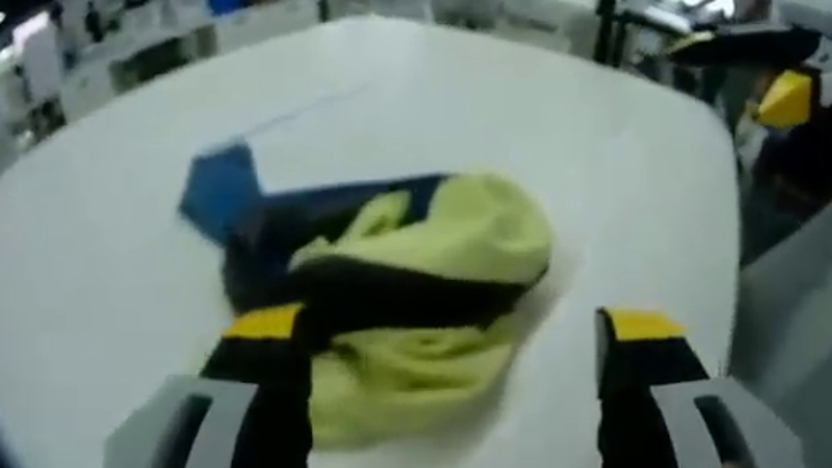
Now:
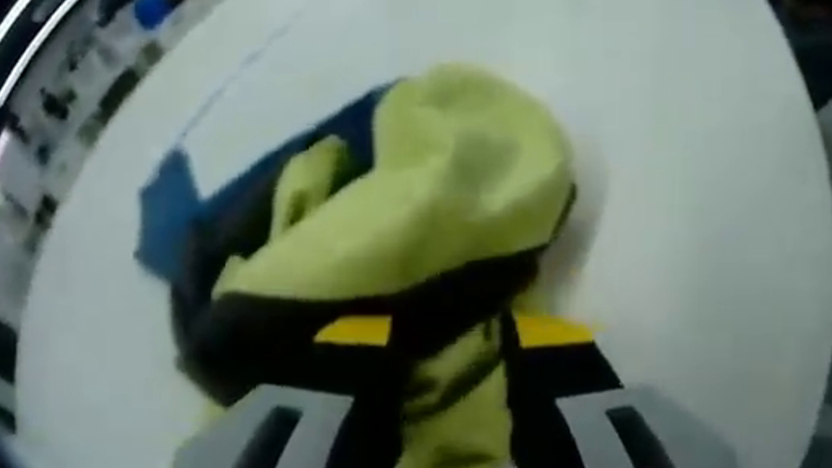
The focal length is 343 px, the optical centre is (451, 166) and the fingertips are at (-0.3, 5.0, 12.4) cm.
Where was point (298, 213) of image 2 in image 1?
[374, 230]
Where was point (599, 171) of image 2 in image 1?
[572, 259]
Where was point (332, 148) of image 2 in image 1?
[406, 198]
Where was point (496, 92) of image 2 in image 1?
[522, 197]
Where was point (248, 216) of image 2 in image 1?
[324, 221]
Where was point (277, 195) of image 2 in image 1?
[361, 214]
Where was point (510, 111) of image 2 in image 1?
[526, 209]
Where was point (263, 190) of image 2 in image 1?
[344, 208]
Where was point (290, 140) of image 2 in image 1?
[361, 184]
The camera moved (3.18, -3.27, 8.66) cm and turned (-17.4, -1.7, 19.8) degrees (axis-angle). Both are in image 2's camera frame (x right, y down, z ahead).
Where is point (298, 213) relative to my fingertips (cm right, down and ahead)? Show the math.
Match in image 1: (374, 230)
Lens distortion: too large to triangulate
Depth ≈ 14.1 cm
Right of the camera ≈ -6.8 cm
Down from the camera ≈ 2.1 cm
Offset = (right, down, depth) - fingertips = (-6.8, 2.1, 14.1) - (-0.3, 5.0, 12.4) = (-6.5, -2.9, 1.7) cm
If I closed now, would that point be between the fingertips? no
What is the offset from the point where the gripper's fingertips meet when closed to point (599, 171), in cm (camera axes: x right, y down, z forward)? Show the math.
Match in image 1: (572, 259)
Lens distortion: too large to triangulate
Depth ≈ 16.1 cm
Right of the camera ≈ 7.5 cm
Down from the camera ≈ 0.3 cm
Offset = (right, down, depth) - fingertips = (7.5, 0.3, 16.1) - (-0.3, 5.0, 12.4) = (7.8, -4.7, 3.7) cm
If I closed now, would that point be between the fingertips? no
